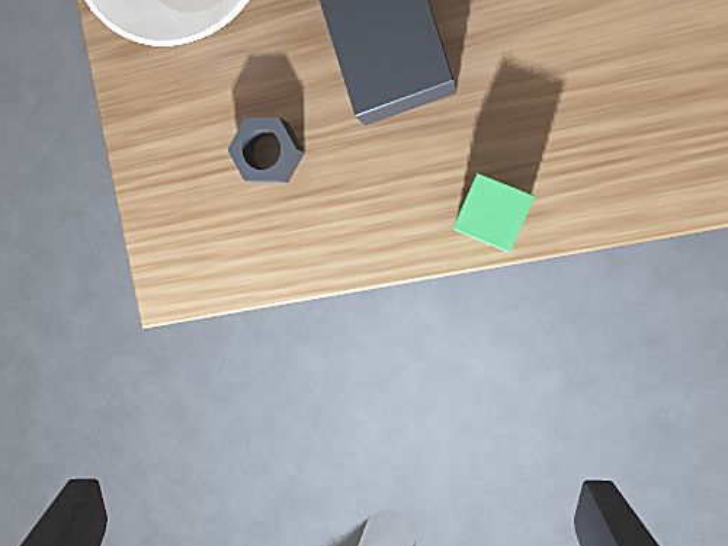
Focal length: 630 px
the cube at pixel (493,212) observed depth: 14 inches
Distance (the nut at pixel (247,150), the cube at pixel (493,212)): 6 inches
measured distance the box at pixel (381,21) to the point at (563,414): 34 inches
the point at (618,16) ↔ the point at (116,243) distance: 40 inches
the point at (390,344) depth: 43 inches
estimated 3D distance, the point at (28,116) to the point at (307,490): 35 inches
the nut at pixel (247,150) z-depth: 16 inches
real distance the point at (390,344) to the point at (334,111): 29 inches
